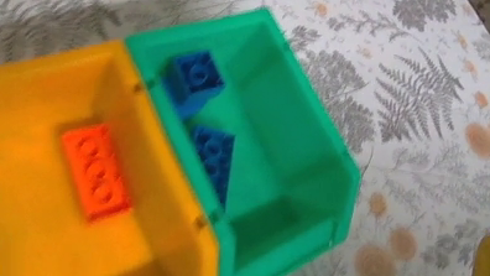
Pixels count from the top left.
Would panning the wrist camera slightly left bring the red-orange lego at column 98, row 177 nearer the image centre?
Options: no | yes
yes

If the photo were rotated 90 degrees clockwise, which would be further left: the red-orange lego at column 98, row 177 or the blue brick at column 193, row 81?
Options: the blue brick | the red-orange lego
the red-orange lego

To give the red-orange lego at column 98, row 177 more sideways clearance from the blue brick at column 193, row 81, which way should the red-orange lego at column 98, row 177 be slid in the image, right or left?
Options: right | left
left

